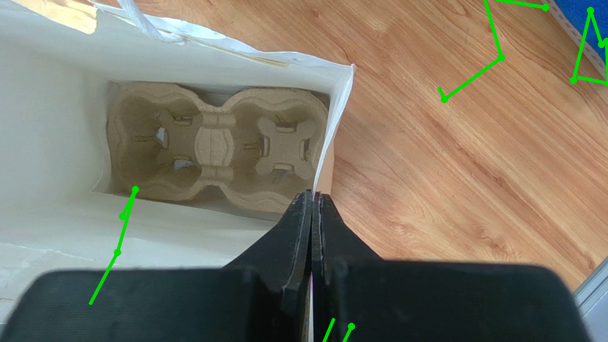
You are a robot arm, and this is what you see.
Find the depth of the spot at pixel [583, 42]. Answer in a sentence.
I'd say 35.9 cm.
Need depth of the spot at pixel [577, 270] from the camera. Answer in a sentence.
The camera is 40.8 cm from the spot at pixel [577, 270].
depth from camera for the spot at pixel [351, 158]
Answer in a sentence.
It's roughly 39.9 cm from the lens.
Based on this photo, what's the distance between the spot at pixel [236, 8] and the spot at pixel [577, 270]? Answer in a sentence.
I get 46.3 cm.
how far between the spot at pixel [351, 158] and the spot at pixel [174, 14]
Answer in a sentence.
That's roughly 23.7 cm.
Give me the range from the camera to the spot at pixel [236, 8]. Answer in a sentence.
It's roughly 38.4 cm from the lens.
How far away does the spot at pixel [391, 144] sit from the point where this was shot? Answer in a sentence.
It's roughly 39.6 cm from the lens.
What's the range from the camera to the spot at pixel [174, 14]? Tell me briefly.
Approximately 38.5 cm.
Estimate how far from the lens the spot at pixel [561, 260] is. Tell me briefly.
Maybe 40.7 cm.
